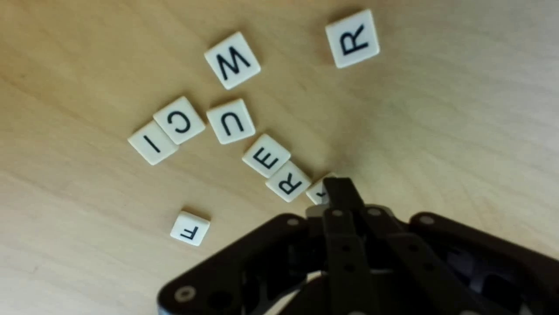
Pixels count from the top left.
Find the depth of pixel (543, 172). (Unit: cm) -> The camera is 16.7 centimetres from pixel (543, 172).
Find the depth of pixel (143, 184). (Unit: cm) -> The camera is 17.6 centimetres from pixel (143, 184).
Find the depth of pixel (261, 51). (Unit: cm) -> The camera is 14.1 centimetres from pixel (261, 51).
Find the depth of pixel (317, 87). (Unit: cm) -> The camera is 14.9 centimetres from pixel (317, 87).
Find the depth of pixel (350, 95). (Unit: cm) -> The camera is 15.0 centimetres from pixel (350, 95).
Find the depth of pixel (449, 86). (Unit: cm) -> The camera is 14.8 centimetres from pixel (449, 86).
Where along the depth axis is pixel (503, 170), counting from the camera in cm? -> Pixel (503, 170) sits about 16.8 centimetres away.
